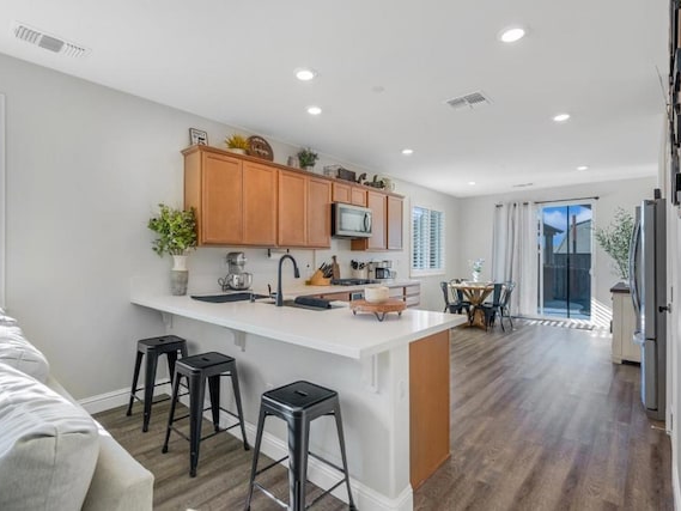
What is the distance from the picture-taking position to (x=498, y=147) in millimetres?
4855

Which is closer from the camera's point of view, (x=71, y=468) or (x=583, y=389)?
(x=71, y=468)

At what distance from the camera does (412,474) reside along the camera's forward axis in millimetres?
2045

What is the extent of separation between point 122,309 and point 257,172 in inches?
70.3

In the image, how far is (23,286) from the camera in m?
2.68

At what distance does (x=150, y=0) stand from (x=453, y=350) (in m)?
4.85

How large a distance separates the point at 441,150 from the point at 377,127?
1.25 m

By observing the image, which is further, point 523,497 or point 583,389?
point 583,389

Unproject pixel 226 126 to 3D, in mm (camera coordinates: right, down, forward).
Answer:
(-1191, -1351, 3925)

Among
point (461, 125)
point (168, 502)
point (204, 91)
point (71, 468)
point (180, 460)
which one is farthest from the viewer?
point (461, 125)

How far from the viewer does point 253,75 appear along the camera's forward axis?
9.55 ft

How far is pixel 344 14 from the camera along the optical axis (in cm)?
219

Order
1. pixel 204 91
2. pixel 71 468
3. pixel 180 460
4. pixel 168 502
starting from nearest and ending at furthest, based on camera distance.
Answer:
pixel 71 468, pixel 168 502, pixel 180 460, pixel 204 91

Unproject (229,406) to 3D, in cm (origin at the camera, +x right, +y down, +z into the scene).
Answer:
(-81, 110, 274)

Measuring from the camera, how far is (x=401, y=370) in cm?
184

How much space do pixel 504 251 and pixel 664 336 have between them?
5105 millimetres

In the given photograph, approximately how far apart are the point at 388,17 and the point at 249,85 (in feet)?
4.36

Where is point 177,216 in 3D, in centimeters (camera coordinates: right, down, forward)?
(-143, -35, 328)

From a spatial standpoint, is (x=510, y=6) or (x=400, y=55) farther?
(x=400, y=55)

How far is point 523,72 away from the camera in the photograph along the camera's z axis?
9.48 ft

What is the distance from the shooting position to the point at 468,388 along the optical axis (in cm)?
370

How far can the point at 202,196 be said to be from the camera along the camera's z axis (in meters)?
3.39

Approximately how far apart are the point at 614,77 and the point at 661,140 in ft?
6.49
